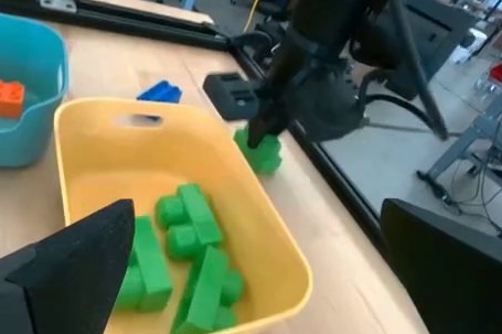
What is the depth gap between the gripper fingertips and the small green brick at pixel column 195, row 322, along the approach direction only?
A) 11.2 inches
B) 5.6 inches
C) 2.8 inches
C
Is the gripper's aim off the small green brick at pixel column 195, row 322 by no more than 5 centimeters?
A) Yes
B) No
B
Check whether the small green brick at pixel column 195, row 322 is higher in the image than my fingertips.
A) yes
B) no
B
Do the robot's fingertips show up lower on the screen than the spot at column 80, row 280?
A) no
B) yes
A
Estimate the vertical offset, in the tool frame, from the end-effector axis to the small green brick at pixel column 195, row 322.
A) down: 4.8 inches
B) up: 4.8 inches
A
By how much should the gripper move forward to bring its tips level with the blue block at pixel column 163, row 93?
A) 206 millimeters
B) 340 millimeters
B
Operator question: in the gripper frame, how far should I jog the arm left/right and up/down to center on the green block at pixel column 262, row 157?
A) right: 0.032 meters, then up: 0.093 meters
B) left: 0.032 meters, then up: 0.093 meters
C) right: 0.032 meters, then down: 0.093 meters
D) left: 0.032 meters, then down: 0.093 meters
C
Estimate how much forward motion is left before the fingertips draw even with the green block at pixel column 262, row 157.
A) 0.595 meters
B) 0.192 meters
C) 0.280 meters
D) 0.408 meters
C
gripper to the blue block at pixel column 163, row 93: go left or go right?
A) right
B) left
B
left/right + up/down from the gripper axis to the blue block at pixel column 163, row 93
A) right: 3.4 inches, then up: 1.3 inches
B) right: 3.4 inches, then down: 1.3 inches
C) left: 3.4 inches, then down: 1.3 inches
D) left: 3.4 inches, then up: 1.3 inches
C
